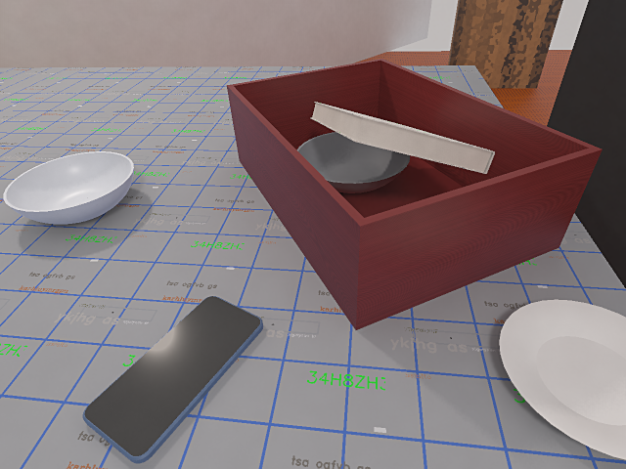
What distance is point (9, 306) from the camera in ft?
1.34

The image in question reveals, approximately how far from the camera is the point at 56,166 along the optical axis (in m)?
0.57

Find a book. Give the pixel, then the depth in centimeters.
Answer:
(403, 139), 37.3 centimeters

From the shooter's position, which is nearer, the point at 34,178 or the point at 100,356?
the point at 100,356

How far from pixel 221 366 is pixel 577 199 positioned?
1.253ft

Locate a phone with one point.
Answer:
(171, 378)

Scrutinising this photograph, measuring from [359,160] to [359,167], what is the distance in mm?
17

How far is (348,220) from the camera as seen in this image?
31.1 cm

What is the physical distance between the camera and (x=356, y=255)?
0.32 m

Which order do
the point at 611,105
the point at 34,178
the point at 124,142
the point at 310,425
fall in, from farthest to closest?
the point at 611,105 > the point at 124,142 > the point at 34,178 > the point at 310,425

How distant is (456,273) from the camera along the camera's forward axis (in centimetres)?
38.7

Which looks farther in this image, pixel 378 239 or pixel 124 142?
pixel 124 142

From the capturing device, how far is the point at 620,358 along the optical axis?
13.02 inches

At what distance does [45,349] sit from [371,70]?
57.5 cm

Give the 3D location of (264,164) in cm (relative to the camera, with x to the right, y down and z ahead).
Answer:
(-6.1, -8.8, 50.2)

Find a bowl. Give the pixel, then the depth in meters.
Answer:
(71, 188), 0.577 meters

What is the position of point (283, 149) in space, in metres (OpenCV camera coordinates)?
(-0.031, -0.087, 0.414)

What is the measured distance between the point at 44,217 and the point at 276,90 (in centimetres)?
35.0

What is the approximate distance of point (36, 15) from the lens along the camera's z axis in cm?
223.9

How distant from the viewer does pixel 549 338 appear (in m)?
0.35
